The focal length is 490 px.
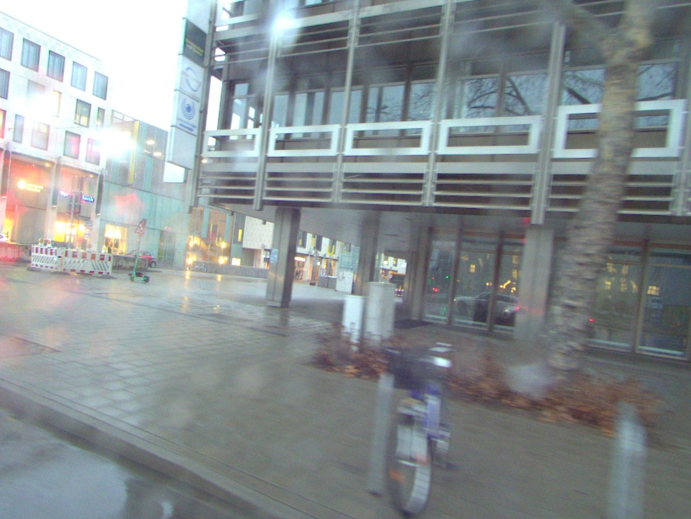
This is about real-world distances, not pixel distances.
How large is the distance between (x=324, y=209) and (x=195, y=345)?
25.8 ft

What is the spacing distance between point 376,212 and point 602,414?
9046 mm

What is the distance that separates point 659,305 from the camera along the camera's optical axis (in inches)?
1141

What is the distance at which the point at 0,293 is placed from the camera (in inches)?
449

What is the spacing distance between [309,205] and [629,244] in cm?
901

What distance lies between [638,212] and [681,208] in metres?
0.71

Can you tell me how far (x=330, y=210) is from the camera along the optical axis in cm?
1485

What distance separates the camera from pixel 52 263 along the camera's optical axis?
1980 cm

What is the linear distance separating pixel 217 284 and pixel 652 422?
26452 mm

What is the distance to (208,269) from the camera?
60952 millimetres

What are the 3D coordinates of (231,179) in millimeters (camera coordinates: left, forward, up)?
(3504, 14768, 2362)

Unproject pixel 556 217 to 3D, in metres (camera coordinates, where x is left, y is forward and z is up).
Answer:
(-4.96, 12.16, 0.94)

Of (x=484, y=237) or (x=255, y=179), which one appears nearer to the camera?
(x=255, y=179)

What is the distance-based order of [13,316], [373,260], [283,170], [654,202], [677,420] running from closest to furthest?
[677,420] → [13,316] → [654,202] → [283,170] → [373,260]

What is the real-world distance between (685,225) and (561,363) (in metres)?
6.18

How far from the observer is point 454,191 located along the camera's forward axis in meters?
13.1

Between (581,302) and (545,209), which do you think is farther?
(545,209)

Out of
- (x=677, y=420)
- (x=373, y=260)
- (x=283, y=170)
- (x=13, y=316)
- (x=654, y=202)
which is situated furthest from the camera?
(x=373, y=260)

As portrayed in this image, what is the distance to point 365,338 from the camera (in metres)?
8.44

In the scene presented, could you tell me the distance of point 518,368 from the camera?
7468mm

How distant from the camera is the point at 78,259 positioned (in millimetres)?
20249

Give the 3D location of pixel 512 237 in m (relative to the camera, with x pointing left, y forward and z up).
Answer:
(-5.06, 15.59, 0.62)

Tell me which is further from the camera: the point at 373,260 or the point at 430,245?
the point at 373,260
